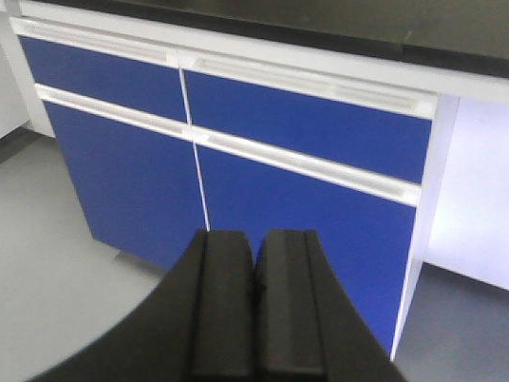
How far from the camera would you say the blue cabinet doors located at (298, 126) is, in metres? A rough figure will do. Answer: 0.71
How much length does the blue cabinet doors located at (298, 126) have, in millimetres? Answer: 384
